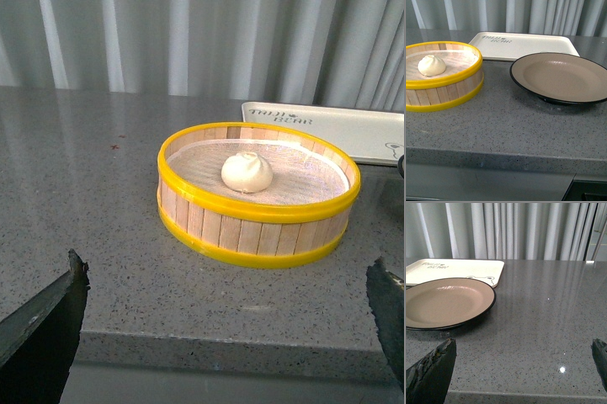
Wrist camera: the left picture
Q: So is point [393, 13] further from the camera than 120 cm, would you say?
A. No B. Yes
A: A.
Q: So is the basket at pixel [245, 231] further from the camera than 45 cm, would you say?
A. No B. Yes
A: A.
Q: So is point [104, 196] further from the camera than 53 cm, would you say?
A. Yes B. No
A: B.
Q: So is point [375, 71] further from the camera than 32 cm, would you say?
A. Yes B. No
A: A.
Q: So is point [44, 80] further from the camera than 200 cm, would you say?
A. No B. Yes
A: A.
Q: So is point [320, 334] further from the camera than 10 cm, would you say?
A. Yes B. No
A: A.
